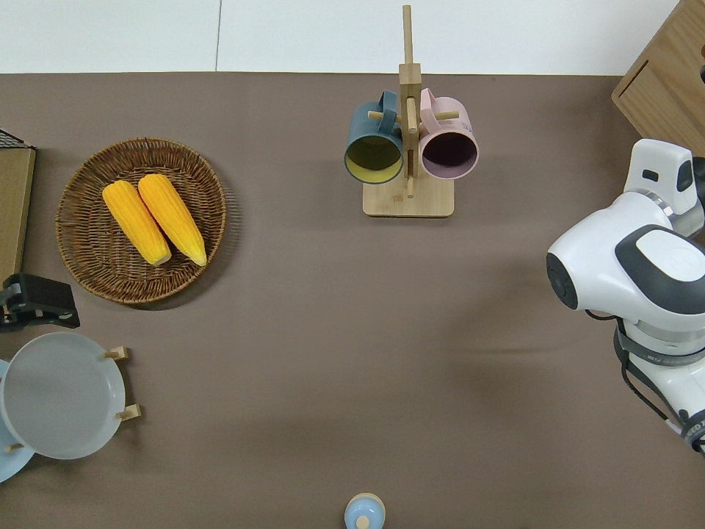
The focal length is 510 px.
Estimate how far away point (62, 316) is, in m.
0.493
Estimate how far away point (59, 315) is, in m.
0.489
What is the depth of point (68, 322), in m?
0.507
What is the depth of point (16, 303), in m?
0.425
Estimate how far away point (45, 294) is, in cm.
45.0
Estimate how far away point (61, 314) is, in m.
0.488
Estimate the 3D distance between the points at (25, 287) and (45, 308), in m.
0.028
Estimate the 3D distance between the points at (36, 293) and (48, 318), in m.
0.045
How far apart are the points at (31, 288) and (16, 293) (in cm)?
1.2
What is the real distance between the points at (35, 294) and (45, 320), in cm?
4.8
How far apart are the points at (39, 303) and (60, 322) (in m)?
0.060
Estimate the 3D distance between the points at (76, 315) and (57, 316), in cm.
3.0
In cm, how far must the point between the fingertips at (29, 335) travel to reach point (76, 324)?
5.0
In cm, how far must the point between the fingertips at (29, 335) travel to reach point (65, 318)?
5.5
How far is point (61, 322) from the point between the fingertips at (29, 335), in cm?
5.7
